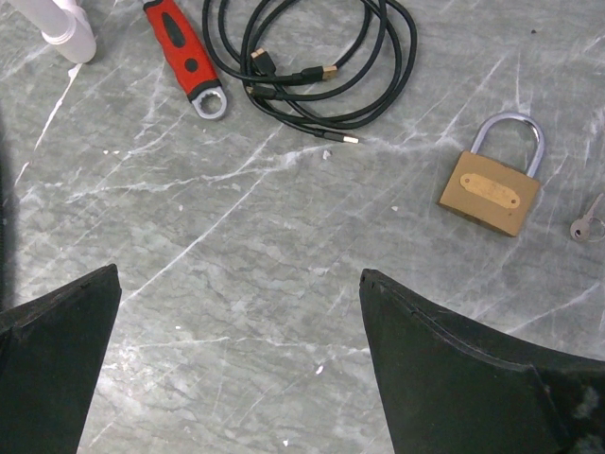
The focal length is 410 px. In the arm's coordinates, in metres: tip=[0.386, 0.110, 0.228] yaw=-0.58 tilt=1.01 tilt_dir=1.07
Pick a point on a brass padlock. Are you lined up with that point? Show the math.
Brass padlock: at (489, 193)
Spot straight below the gripper: (279, 280)
Error right in the picture ≈ 0.174 m
Error up in the picture ≈ 0.070 m
Picture right, in the arm's axes = (cos(yaw), sin(yaw)) = (cos(-0.58), sin(-0.58)) = (0.836, -0.548)
Picture up, in the arm's axes = (-sin(yaw), cos(yaw)) = (0.548, 0.836)
Move = error right * picture right + error up * picture up = 0.174 * (0.836, -0.548) + 0.070 * (0.548, 0.836) = (0.184, -0.037) m
New position = tip + move = (0.386, 0.110) + (0.184, -0.037) = (0.570, 0.073) m
Length of the move = sqrt(0.184^2 + (-0.037)^2) = 0.188 m
Lined up (within 0.02 m)? 0.188 >= 0.02, so no
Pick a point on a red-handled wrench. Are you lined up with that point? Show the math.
Red-handled wrench: at (185, 54)
Spot straight below the gripper: (279, 280)
Error right in the picture ≈ -0.083 m
Error up in the picture ≈ 0.207 m
Picture right, in the arm's axes = (cos(yaw), sin(yaw)) = (cos(-0.58), sin(-0.58)) = (0.836, -0.548)
Picture up, in the arm's axes = (-sin(yaw), cos(yaw)) = (0.548, 0.836)
Move = error right * picture right + error up * picture up = -0.083 * (0.836, -0.548) + 0.207 * (0.548, 0.836) = (0.044, 0.219) m
New position = tip + move = (0.386, 0.110) + (0.044, 0.219) = (0.430, 0.329) m
Length of the move = sqrt(0.044^2 + 0.219^2) = 0.223 m
Lined up (within 0.02 m)? 0.223 >= 0.02, so no
